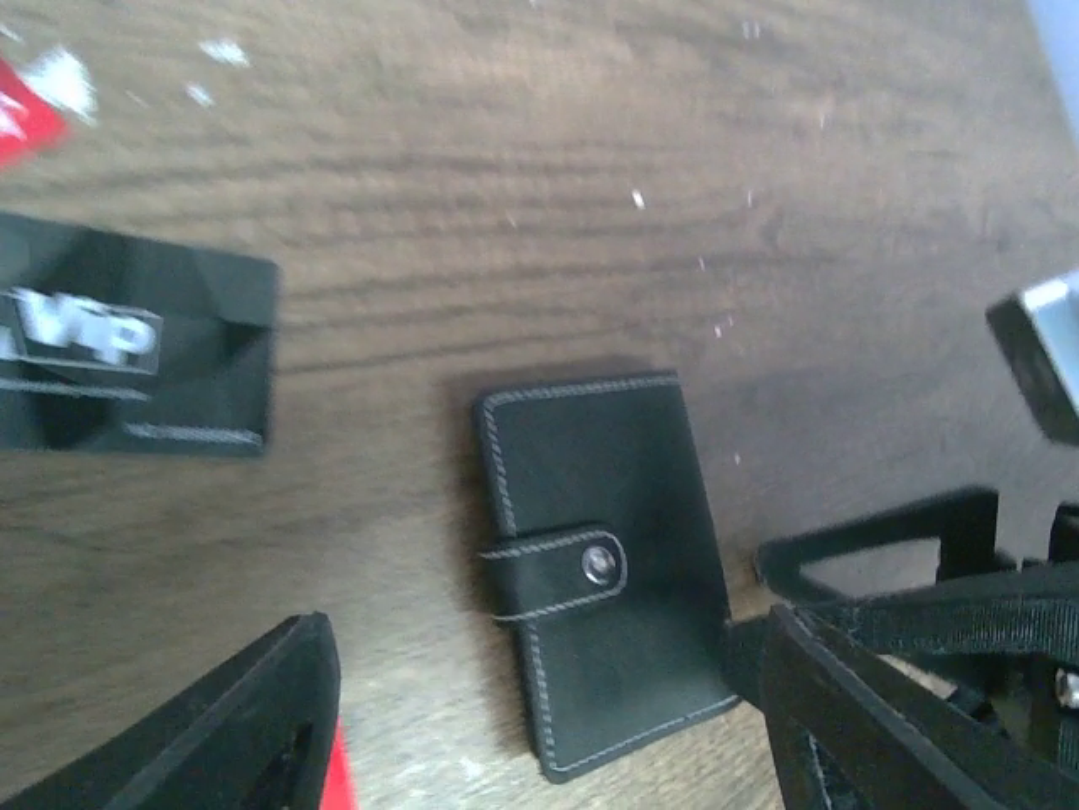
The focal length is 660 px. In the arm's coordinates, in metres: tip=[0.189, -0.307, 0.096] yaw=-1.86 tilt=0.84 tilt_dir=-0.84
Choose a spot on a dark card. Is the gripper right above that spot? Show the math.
Dark card: pixel (137, 341)
Where the gripper would land: (377, 621)
Gap right in the image: about -0.062 m
Gap up in the image: about 0.065 m
Image right, in the arm's axes = (cos(yaw), sin(yaw)) = (cos(-1.86), sin(-1.86)) = (-0.285, -0.958)
Image up, in the arm's axes = (-sin(yaw), cos(yaw)) = (0.958, -0.285)
Move = gap right * image right + gap up * image up = -0.062 * (-0.285, -0.958) + 0.065 * (0.958, -0.285) = (0.080, 0.041) m
Goal = tip + move = (0.189, -0.307) + (0.080, 0.041) = (0.269, -0.266) m
Distance to move = sqrt(0.080^2 + 0.041^2) = 0.090 m
Lined up (within 0.02 m)? 0.090 >= 0.02, so no
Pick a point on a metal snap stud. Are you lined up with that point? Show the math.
Metal snap stud: pixel (597, 561)
Where the gripper would land: (377, 621)
Gap right in the image: about 0.056 m
Gap up in the image: about 0.016 m
Image right, in the arm's axes = (cos(yaw), sin(yaw)) = (cos(-1.86), sin(-1.86)) = (-0.285, -0.958)
Image up, in the arm's axes = (-sin(yaw), cos(yaw)) = (0.958, -0.285)
Move = gap right * image right + gap up * image up = 0.056 * (-0.285, -0.958) + 0.016 * (0.958, -0.285) = (-0.001, -0.058) m
Goal = tip + move = (0.189, -0.307) + (-0.001, -0.058) = (0.188, -0.365) m
Distance to move = sqrt((-0.001)^2 + (-0.058)^2) = 0.058 m
Lined up (within 0.02 m)? 0.058 >= 0.02, so no
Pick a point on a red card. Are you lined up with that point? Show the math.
Red card: pixel (31, 125)
Where the gripper would land: (377, 621)
Gap right in the image: about -0.089 m
Gap up in the image: about 0.114 m
Image right, in the arm's axes = (cos(yaw), sin(yaw)) = (cos(-1.86), sin(-1.86)) = (-0.285, -0.958)
Image up, in the arm's axes = (-sin(yaw), cos(yaw)) = (0.958, -0.285)
Move = gap right * image right + gap up * image up = -0.089 * (-0.285, -0.958) + 0.114 * (0.958, -0.285) = (0.135, 0.053) m
Goal = tip + move = (0.189, -0.307) + (0.135, 0.053) = (0.324, -0.254) m
Distance to move = sqrt(0.135^2 + 0.053^2) = 0.145 m
Lined up (within 0.02 m)? 0.145 >= 0.02, so no
